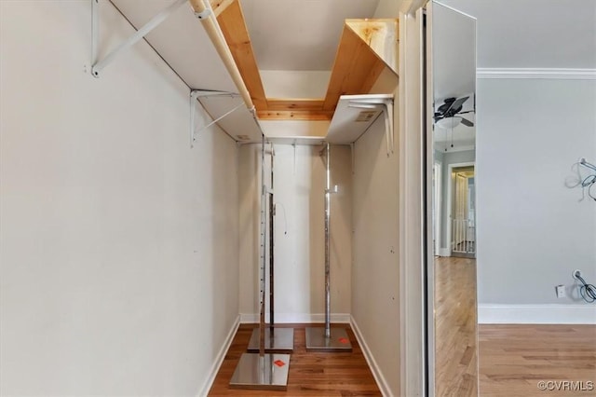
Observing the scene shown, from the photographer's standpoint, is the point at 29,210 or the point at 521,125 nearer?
the point at 29,210

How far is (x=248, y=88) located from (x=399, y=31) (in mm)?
1454

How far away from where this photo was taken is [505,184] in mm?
2494

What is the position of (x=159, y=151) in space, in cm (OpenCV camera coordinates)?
(-67, -23, 121)

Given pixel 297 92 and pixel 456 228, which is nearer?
pixel 456 228

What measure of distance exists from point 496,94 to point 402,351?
102 inches

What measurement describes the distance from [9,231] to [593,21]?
9.64ft

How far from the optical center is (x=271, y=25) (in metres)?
2.25

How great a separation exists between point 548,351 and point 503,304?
46 cm

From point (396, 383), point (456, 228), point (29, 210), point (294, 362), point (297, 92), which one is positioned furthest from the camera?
point (297, 92)

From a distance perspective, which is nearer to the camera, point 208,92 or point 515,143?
point 208,92

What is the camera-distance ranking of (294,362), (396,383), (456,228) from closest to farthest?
(456,228) → (396,383) → (294,362)

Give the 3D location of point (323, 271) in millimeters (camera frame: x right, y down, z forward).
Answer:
(307, 875, 3018)

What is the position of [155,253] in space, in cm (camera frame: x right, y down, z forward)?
(-66, 25, 117)

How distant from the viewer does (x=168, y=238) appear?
4.23ft

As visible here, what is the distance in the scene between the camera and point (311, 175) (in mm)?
3020

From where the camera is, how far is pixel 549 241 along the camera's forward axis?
227 centimetres

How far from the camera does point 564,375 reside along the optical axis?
186 centimetres

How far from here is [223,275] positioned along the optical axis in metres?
2.35

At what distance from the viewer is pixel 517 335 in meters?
2.40

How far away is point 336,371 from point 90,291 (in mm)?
1976

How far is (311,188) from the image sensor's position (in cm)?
302

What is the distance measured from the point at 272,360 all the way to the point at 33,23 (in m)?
2.45
